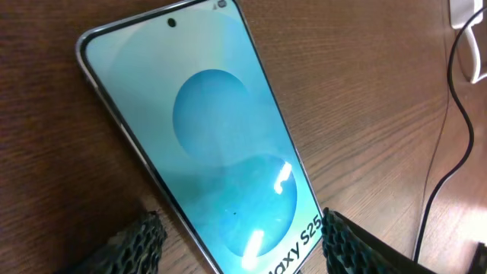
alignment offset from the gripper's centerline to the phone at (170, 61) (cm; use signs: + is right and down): -2.7, -5.7
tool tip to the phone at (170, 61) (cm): 6.9
